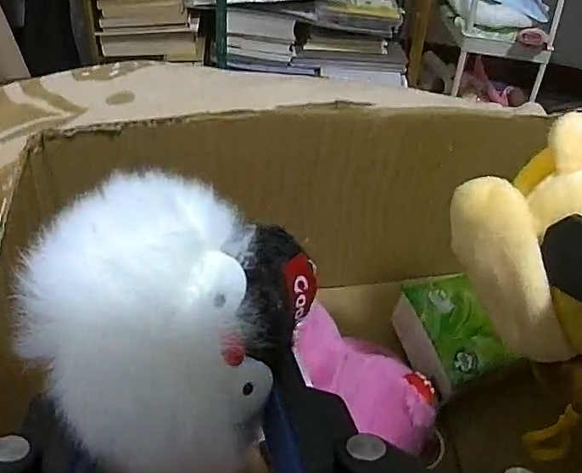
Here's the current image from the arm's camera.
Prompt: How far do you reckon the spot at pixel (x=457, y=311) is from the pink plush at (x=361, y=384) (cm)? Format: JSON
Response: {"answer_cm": 6.6}

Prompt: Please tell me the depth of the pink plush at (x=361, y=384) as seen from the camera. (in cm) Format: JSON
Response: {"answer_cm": 19.1}

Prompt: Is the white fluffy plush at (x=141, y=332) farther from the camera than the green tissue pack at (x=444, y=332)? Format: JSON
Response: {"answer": false}

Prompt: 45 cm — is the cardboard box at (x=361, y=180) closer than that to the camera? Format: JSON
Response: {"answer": true}

